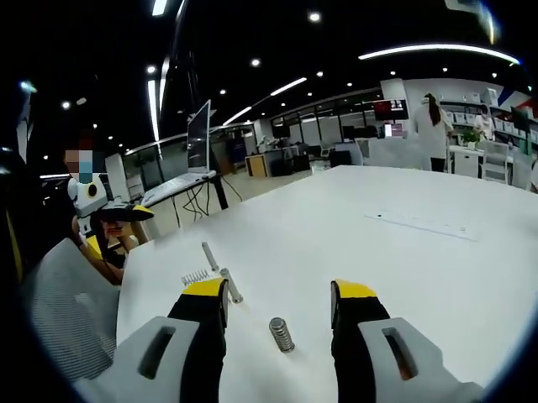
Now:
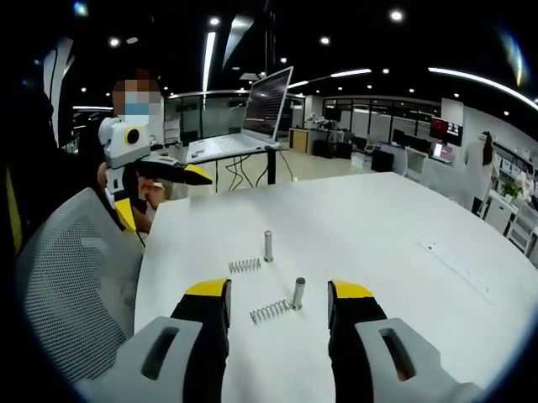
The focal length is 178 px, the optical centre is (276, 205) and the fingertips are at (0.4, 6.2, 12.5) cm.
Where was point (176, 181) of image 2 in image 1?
[130, 221]
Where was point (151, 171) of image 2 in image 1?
[111, 217]
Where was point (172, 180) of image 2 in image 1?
[127, 221]
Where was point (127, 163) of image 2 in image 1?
[92, 212]
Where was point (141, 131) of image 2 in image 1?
[98, 185]
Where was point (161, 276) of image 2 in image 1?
[137, 308]
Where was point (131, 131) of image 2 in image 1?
[90, 186]
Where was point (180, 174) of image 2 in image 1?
[131, 215]
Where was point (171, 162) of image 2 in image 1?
[123, 206]
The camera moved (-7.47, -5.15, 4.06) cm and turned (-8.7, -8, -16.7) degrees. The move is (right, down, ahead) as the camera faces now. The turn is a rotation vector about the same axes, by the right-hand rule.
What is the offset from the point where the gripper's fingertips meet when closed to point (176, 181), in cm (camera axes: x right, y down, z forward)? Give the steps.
In image 1: (130, 221)
Lens distortion: too large to triangulate
Depth by eye ≈ 24.4 cm
Right of the camera ≈ -15.3 cm
Down from the camera ≈ -3.7 cm
Offset = (right, down, depth) − fingertips = (-15.3, -3.7, 24.4) − (0.4, 6.2, 12.5) = (-15.7, -9.9, 11.9) cm
Is that point where the fingertips would close? no
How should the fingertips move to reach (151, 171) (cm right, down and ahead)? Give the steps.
In image 1: (111, 217)
Lens distortion: too large to triangulate
Depth by eye ≈ 23.1 cm
Right of the camera ≈ -19.9 cm
Down from the camera ≈ -5.4 cm
Offset = (right, down, depth) − fingertips = (-19.9, -5.4, 23.1) − (0.4, 6.2, 12.5) = (-20.3, -11.6, 10.6) cm
Is that point where the fingertips would close? no
